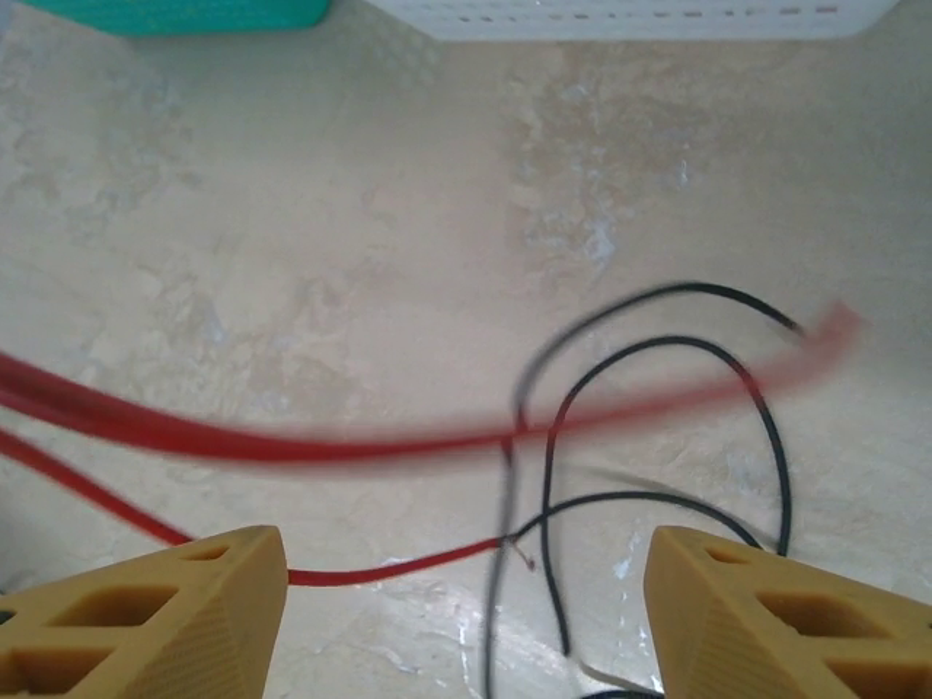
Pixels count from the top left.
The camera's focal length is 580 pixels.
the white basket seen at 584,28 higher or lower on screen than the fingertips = higher
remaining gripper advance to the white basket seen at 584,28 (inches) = 7.9
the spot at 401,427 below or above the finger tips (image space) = above
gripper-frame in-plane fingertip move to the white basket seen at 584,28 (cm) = 4.7 right and 8.4 up
